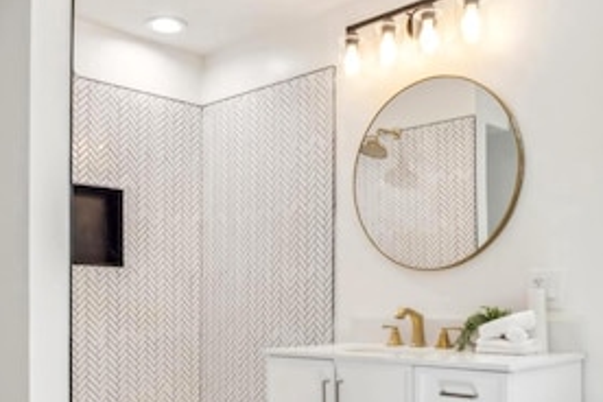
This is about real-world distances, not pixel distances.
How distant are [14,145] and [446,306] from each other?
1574 millimetres

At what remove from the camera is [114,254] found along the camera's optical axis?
3.10 meters

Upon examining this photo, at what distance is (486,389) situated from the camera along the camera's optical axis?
1878 millimetres

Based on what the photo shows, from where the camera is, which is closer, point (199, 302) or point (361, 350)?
point (361, 350)

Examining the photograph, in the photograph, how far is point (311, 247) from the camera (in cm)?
304

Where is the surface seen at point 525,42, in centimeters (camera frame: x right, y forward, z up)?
(75, 246, 52)

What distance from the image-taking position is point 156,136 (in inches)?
134

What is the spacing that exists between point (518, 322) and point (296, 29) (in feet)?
5.66

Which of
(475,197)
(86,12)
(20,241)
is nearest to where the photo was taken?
(20,241)

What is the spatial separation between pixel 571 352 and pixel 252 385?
152 cm

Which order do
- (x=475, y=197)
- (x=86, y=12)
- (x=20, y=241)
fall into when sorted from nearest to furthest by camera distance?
(x=20, y=241) < (x=475, y=197) < (x=86, y=12)

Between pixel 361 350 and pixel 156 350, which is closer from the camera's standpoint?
pixel 361 350

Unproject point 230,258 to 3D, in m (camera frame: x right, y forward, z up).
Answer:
(-0.35, 3.38, -0.29)

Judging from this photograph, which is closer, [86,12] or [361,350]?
[361,350]

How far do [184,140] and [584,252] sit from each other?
80.3 inches

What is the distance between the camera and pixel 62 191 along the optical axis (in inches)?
83.0

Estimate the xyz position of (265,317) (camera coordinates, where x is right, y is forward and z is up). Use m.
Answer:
(-0.17, 3.17, -0.55)

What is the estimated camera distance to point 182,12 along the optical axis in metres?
3.14

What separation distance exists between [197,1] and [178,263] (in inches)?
47.9

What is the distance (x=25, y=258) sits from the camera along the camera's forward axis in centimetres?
201

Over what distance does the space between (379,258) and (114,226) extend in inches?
47.8

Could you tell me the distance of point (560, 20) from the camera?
2392 millimetres

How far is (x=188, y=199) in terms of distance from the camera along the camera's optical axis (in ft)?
11.5
